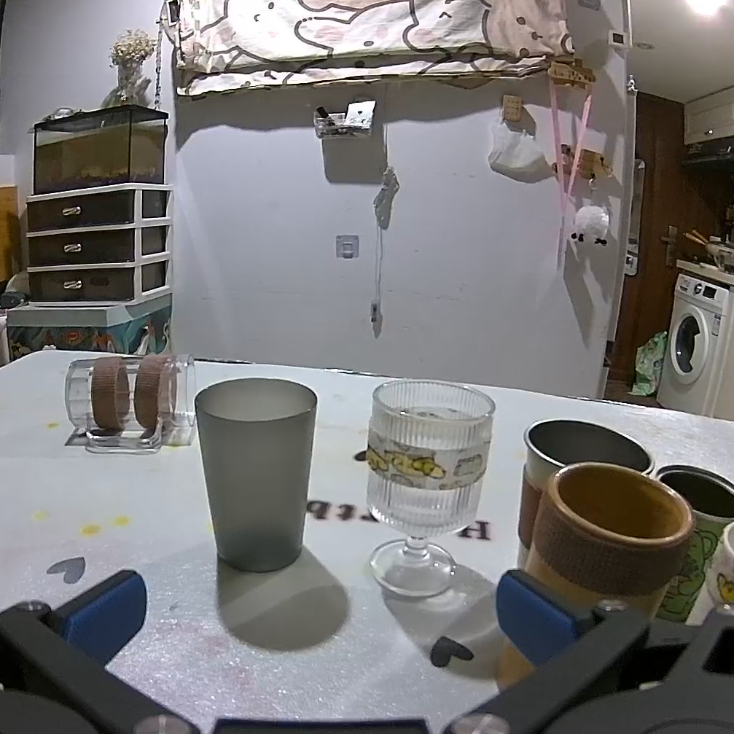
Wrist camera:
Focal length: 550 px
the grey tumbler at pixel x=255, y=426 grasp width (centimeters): 6.2
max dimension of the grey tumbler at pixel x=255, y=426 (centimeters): 12.5
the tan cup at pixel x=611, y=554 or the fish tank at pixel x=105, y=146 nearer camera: tan cup
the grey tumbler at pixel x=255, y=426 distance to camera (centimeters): 29.2
